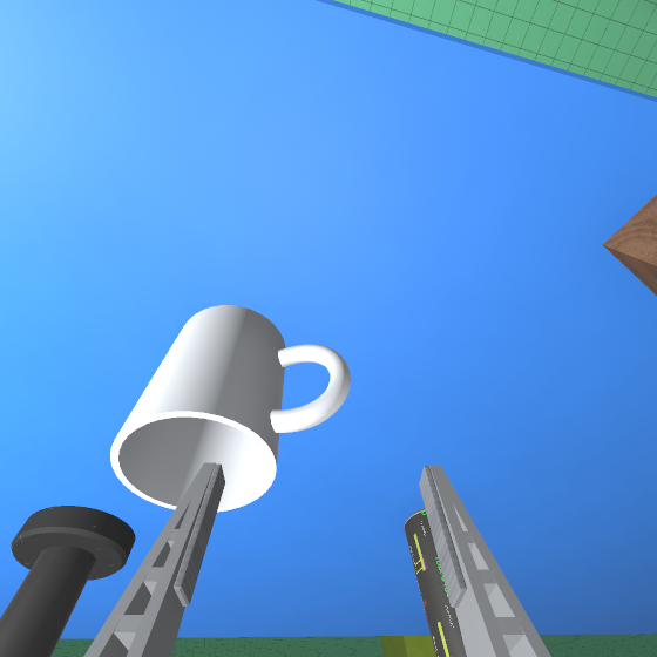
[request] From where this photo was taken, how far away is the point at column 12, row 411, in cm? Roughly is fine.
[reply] 22 cm.
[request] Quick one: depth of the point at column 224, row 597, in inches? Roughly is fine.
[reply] 15 in.
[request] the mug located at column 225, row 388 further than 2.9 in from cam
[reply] Yep.
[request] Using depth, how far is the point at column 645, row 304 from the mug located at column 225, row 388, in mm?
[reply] 255 mm.
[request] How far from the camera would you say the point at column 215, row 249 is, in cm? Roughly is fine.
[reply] 17 cm.
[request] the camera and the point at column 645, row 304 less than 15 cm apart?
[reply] Nope.
